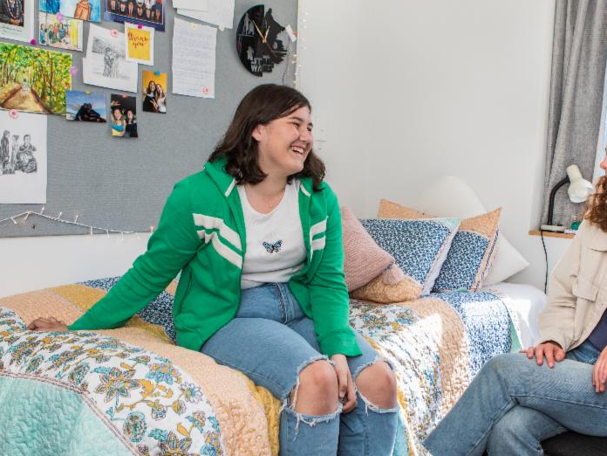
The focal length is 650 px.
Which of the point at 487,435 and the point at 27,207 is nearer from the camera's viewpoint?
the point at 487,435

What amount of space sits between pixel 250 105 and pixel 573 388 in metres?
1.09

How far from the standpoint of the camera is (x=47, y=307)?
1.89 metres

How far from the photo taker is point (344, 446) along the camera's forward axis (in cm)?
159

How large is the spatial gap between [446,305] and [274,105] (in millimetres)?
1001

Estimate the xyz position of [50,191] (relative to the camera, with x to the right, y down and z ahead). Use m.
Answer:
(-0.85, -0.12, 2.27)

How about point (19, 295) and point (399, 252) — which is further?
point (399, 252)

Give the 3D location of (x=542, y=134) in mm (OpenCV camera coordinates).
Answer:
(1098, -432, 2926)

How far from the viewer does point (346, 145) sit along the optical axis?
11.4 ft

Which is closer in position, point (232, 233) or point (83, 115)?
point (232, 233)

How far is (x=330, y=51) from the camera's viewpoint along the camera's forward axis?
3310 millimetres

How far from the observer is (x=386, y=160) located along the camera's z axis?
348 centimetres

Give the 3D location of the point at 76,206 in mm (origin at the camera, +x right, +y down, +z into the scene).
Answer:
(-788, -73, 2349)

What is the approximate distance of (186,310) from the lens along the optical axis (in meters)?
1.74

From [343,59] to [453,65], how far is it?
0.57m

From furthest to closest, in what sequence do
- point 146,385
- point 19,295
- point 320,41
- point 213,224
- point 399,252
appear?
point 320,41, point 399,252, point 19,295, point 213,224, point 146,385

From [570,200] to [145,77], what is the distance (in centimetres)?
184

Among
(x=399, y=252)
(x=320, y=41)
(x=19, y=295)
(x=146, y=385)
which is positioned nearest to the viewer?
(x=146, y=385)

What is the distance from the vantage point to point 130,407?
4.41 feet

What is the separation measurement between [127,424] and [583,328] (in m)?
1.11

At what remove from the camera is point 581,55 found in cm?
277

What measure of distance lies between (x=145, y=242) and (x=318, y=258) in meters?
1.02

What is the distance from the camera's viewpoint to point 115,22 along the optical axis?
2.38 meters
